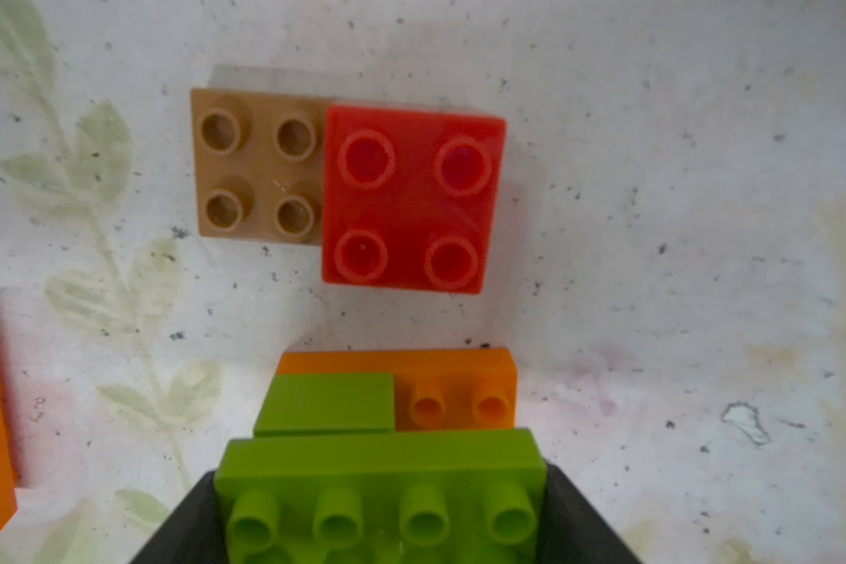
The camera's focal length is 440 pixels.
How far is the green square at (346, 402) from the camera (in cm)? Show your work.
True size ≈ 3.0 cm
Opposite edges: (263, 405), (394, 401)
Size in the image = √((394 - 263)² + (405 - 401)²) = 131 px
Distance from the camera = focal length · true size / size in the image = 440 · 3.0 / 131 = 10.1 cm
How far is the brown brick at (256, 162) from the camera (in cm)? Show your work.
True size ≈ 3.1 cm
Opposite edges: (250, 239), (262, 93)
Size in the image = √((262 - 250)² + (239 - 93)²) = 146 px
Distance from the camera = focal length · true size / size in the image = 440 · 3.1 / 146 = 9.3 cm
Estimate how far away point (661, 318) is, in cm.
11.8
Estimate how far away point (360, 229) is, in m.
0.077
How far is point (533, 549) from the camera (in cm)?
7.8
